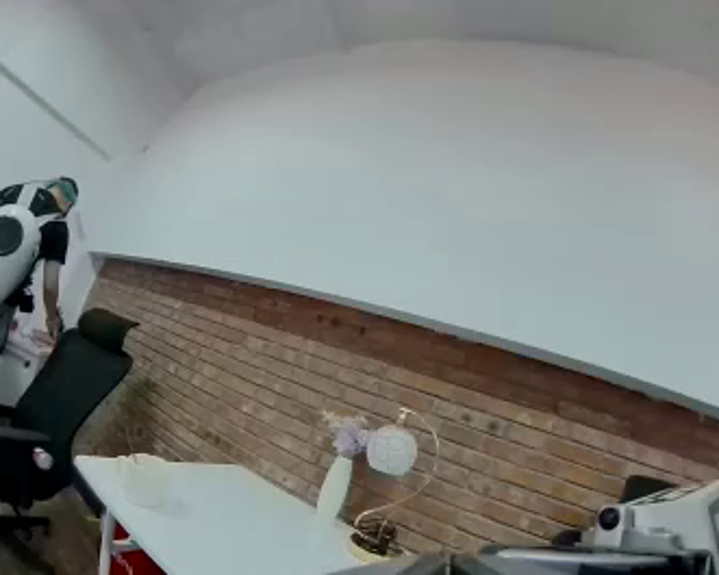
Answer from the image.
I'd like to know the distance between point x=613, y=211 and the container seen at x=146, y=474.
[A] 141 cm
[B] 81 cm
[A]
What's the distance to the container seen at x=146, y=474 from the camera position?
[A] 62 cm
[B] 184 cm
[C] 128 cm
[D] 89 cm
[A]
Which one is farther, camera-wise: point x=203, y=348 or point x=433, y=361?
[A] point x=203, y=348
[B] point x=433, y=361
[A]
